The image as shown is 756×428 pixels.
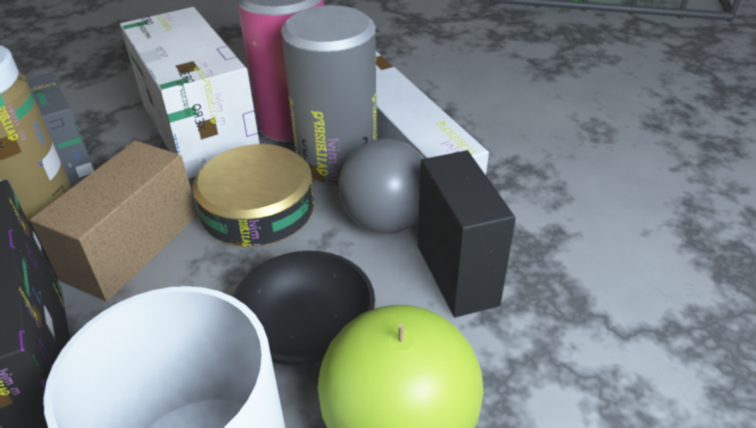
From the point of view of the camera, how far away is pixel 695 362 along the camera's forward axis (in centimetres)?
38.2

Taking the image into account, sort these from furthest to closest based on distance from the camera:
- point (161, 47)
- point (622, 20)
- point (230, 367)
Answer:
point (622, 20), point (161, 47), point (230, 367)

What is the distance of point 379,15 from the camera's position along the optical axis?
0.742 metres

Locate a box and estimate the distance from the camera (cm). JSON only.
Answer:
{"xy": [191, 86], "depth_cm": 47.3}

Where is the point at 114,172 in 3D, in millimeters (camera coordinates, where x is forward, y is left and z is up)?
(433, 177, 28)

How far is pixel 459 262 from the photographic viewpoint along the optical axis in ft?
1.230

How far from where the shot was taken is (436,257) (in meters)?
0.417

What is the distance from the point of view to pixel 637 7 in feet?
2.386

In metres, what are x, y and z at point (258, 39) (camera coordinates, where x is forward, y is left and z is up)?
(0.491, 0.091, 0.133)

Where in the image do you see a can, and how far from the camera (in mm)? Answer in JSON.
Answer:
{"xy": [331, 86], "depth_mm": 448}

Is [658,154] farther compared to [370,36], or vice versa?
[658,154]

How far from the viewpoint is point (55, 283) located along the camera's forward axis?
1.362 ft

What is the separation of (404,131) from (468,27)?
0.908 ft

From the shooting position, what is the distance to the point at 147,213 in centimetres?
43.3

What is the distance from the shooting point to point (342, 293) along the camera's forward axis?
1.363 feet

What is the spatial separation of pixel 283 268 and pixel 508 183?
0.197 meters

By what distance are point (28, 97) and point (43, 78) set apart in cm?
11.5

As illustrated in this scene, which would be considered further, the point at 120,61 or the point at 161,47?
the point at 120,61

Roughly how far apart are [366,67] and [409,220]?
11.2cm
